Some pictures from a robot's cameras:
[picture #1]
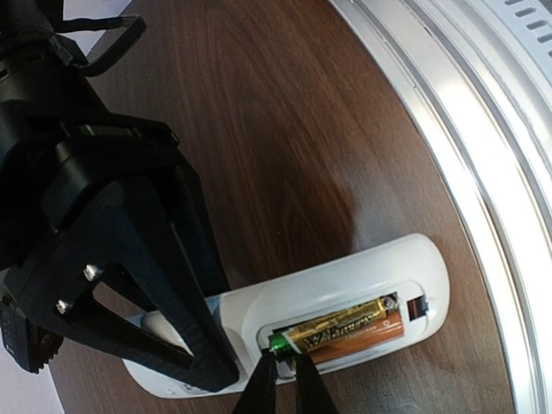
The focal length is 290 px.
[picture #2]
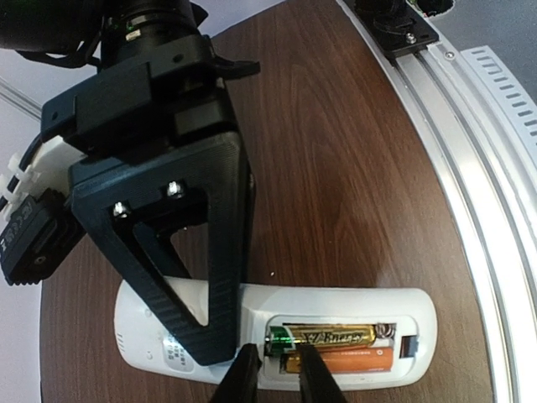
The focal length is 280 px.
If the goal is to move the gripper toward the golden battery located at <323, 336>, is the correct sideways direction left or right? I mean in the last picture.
right
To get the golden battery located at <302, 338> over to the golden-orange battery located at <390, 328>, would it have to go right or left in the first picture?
right
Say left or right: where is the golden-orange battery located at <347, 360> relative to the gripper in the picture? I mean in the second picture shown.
right
